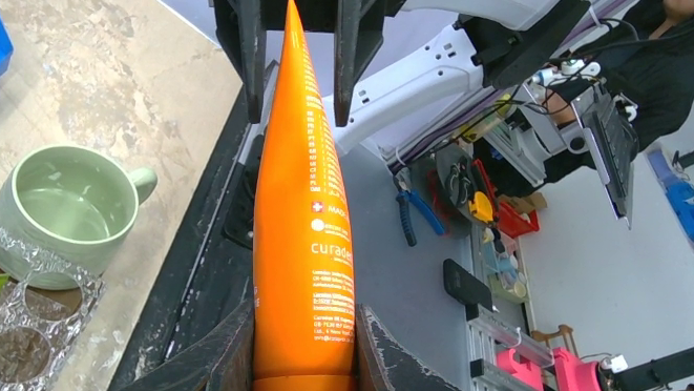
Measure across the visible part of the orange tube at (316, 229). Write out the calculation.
True size ≈ 2.8 cm
Endpoints: (254, 229), (350, 229)
Size in pixels = 350 − 254 = 96 px
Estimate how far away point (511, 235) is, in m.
3.052
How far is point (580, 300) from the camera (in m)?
2.610
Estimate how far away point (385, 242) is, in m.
0.784
